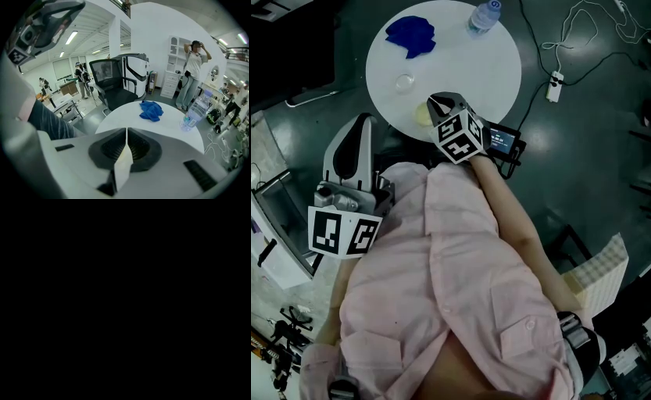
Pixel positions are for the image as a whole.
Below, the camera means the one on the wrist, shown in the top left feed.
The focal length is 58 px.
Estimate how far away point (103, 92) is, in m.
0.577
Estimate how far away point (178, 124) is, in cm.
22.0
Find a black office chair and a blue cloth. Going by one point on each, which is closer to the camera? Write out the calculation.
Black office chair: at (113, 84), depth ≈ 98.3 cm
Blue cloth: at (151, 110), depth ≈ 26.2 cm
Compare the depths: 26.2 < 98.3
Closer to the camera: blue cloth
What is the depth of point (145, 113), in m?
0.268
